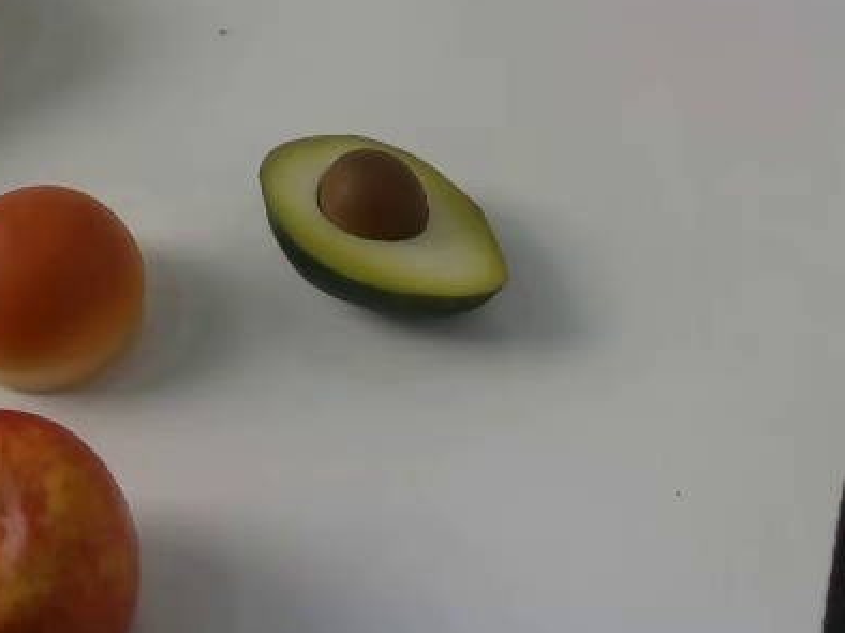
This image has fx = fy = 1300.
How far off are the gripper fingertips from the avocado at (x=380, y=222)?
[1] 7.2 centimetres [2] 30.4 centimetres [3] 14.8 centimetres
[2] 30.4 centimetres
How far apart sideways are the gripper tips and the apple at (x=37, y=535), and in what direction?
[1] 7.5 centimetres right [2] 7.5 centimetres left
[2] 7.5 centimetres left
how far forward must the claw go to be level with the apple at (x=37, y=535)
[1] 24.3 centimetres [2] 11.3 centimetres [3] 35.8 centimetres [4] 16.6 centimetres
[4] 16.6 centimetres
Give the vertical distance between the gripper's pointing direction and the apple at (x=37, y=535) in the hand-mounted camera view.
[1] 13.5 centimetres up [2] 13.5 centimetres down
[2] 13.5 centimetres down
